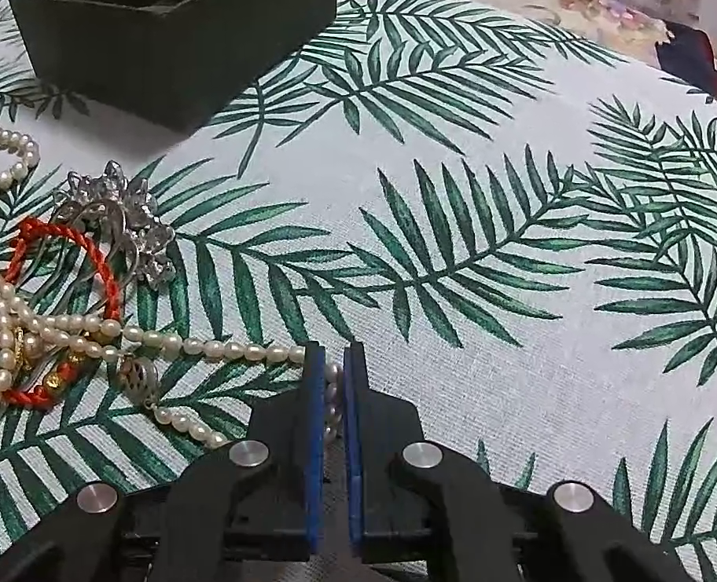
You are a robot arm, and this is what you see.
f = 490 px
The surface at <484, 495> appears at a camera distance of seventy-two millimetres.
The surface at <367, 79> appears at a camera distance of two hundred fourteen millimetres.
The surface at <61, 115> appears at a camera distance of one hundred ninety-two millimetres.
